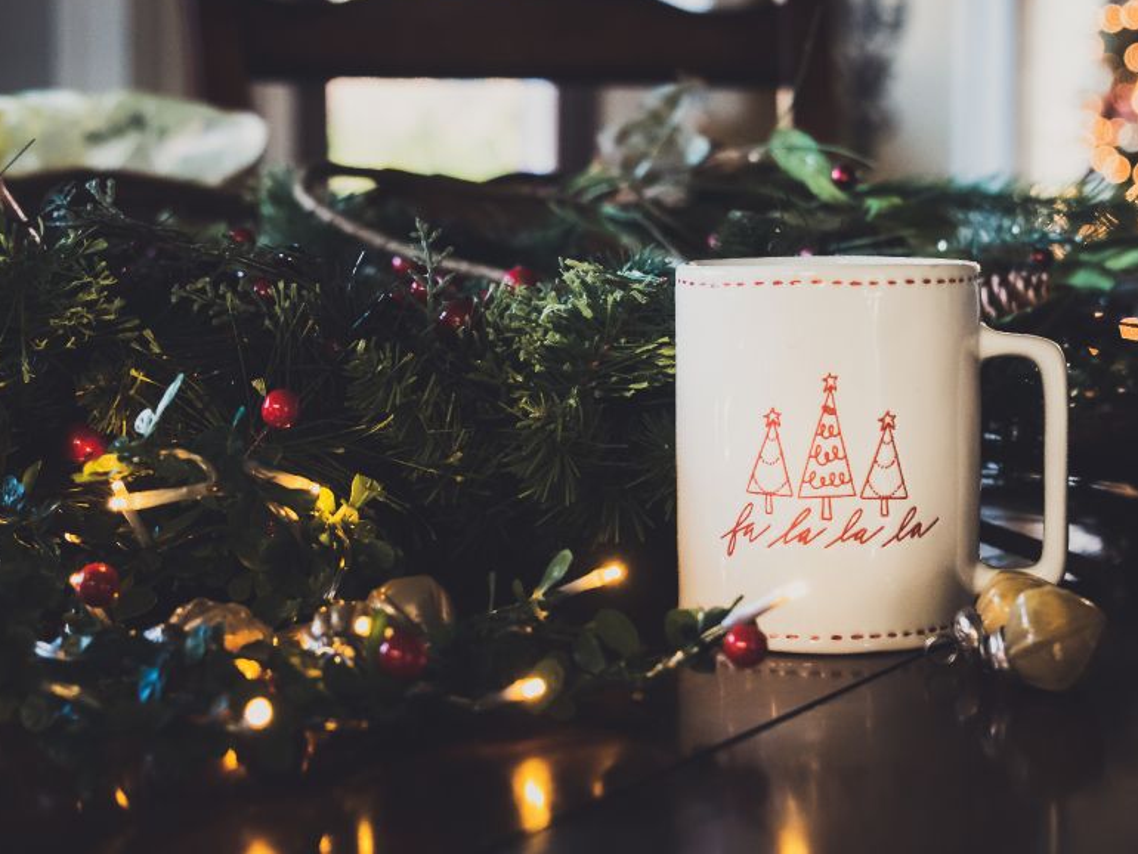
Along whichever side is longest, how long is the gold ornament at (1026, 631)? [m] 0.046 m
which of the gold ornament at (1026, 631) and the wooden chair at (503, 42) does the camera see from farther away the wooden chair
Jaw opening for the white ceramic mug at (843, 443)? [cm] 11.2 cm
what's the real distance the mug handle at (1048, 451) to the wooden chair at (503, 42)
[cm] 115.4 cm
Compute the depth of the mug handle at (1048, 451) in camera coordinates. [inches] 26.9 in
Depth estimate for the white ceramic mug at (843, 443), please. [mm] 666 mm
